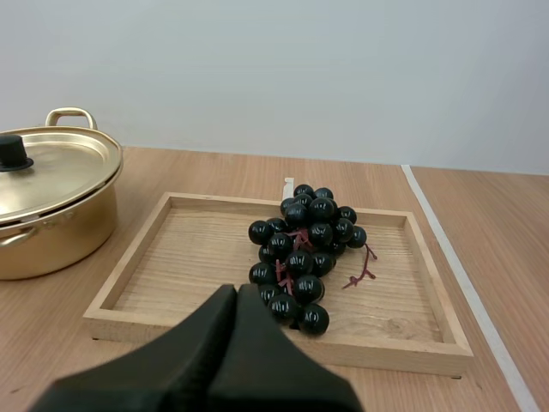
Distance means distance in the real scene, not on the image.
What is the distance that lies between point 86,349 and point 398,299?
0.772ft

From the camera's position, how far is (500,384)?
22.0cm

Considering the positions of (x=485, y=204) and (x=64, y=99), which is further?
(x=64, y=99)

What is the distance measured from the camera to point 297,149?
473mm

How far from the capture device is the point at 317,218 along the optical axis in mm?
277

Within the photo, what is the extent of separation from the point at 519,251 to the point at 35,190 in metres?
0.443

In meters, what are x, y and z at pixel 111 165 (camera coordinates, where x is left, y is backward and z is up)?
(0.146, -0.291, 0.039)

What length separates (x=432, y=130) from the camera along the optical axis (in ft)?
1.447

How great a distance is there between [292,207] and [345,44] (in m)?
0.229

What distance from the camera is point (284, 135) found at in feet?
1.514

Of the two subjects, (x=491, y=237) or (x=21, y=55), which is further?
(x=21, y=55)

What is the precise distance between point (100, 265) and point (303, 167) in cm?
27.4

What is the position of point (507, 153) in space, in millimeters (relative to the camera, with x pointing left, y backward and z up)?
(-317, -453, 77)

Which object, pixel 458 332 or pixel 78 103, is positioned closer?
pixel 458 332

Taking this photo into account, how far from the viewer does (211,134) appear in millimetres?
469

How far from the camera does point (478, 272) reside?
0.306 m

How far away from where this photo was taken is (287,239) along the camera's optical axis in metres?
0.267

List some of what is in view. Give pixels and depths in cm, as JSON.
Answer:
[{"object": "grapes", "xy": [303, 249], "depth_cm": 27.8}, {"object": "pot", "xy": [47, 202], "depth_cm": 24.8}]
